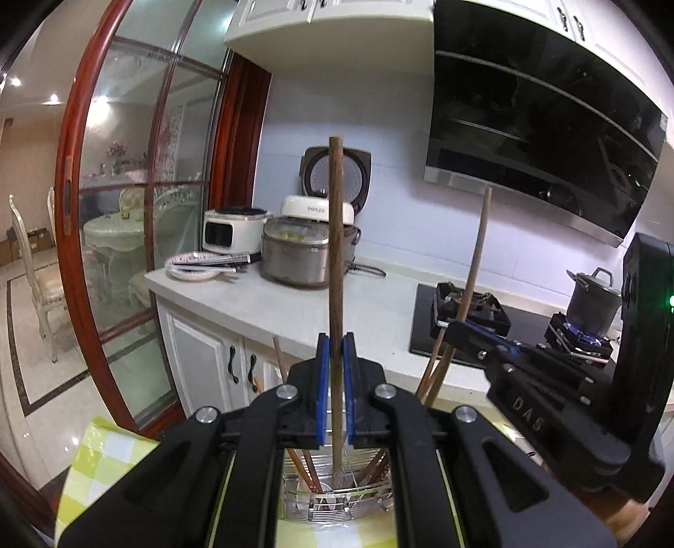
Prompt: how much further is pixel (190, 100) than pixel (548, 358) from the cam
Response: By about 60.8 centimeters.

Prompt: depth from camera for pixel (292, 243)
Response: Estimated at 67.1 centimeters.

Prompt: What's the camera depth reading for pixel (483, 99)?
Response: Roughly 52.6 centimeters.

Prompt: Depth to pixel (502, 458), please.
Response: Close to 4.6 centimeters.

Prompt: Do you think pixel (120, 219) or pixel (224, 81) is closer to the camera?
Response: Going with pixel (120, 219).

Prompt: Any idea how far pixel (292, 243) is from pixel (120, 219)?
Response: They're about 61.5 centimeters apart.

